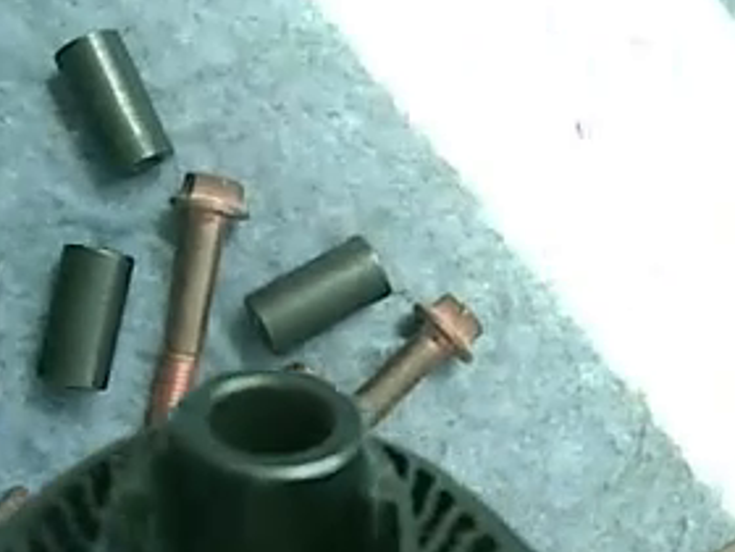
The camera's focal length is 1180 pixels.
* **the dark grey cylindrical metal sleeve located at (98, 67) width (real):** 0.016m
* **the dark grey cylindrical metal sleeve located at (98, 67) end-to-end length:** 0.035m
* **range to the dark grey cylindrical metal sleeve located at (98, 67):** 0.289m
